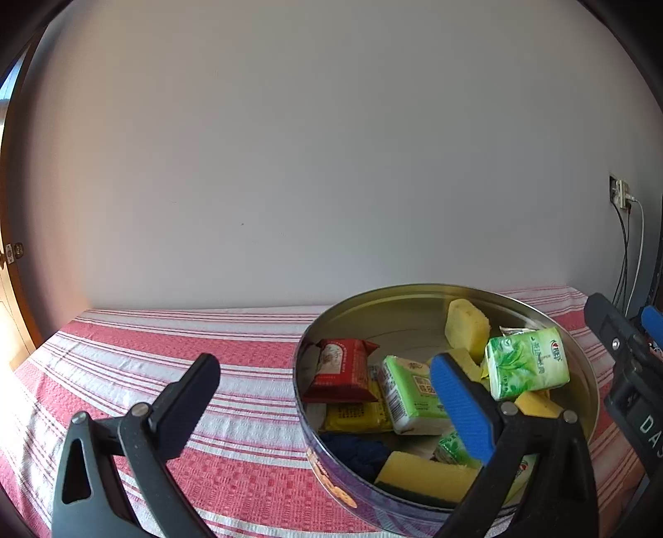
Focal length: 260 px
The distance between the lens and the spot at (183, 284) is 0.402m.
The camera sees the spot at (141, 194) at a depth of 0.340m.
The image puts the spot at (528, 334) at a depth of 0.138m.
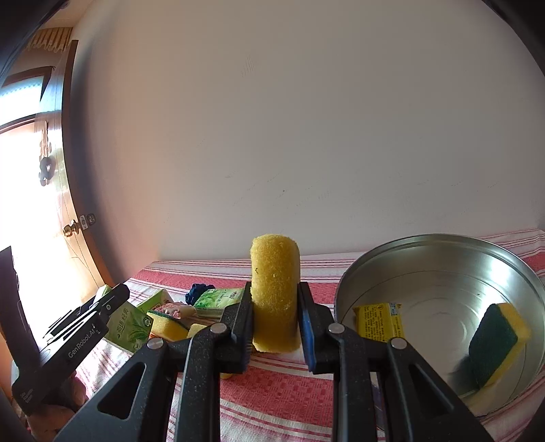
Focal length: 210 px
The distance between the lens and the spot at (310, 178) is 0.368m.
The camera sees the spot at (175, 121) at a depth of 0.407m.
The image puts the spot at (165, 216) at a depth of 0.532m.
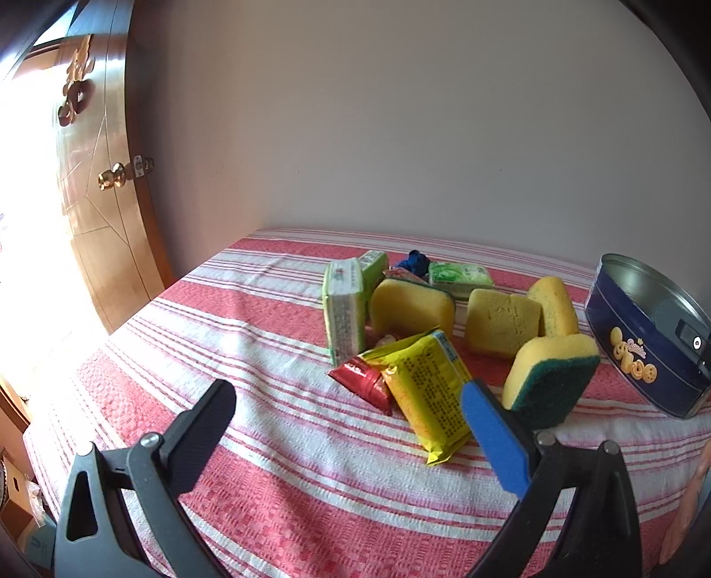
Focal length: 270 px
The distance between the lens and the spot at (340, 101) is 0.365m.
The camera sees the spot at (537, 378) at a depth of 0.118m.
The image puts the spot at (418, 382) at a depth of 0.150m.
